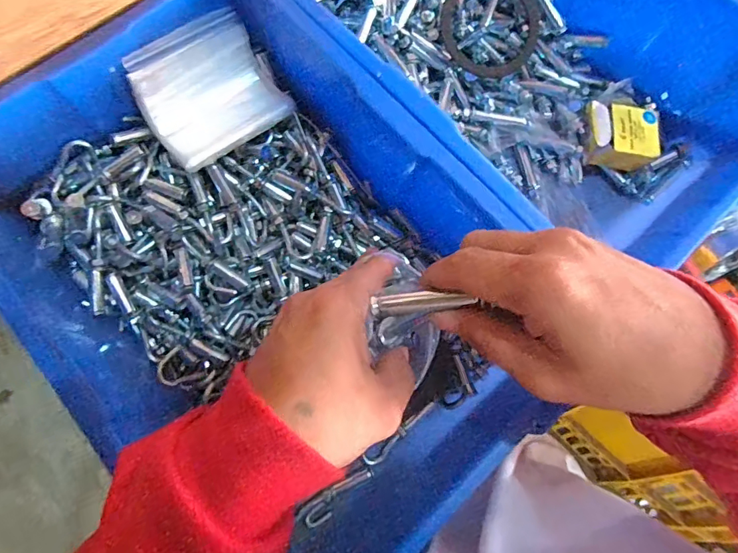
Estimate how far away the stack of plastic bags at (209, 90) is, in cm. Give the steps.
Edges: (146, 123), (259, 56)
True size ≈ 11.6 cm
Apparent size = sqrt((259 - 146)^2 + (123 - 56)^2) = 131 px
Focal length ≈ 460 px
Depth = focal length * true size / apparent size = 460 * 11.6 / 131 = 40.7 cm
